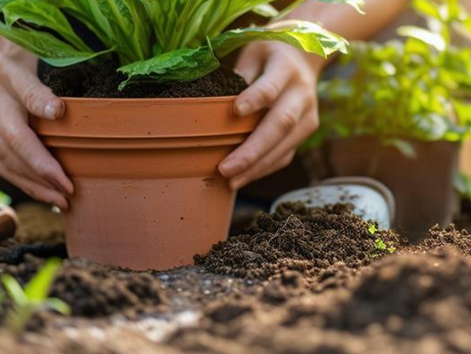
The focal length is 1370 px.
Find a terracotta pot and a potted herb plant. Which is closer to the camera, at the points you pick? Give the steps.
Terracotta pot: pixel (145, 176), depth: about 112.1 cm
Potted herb plant: pixel (410, 109), depth: about 137.6 cm
Compare the depths: 112.1 < 137.6
Answer: terracotta pot
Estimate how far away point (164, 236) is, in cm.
112.9
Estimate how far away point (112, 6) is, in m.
1.126
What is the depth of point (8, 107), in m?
1.156
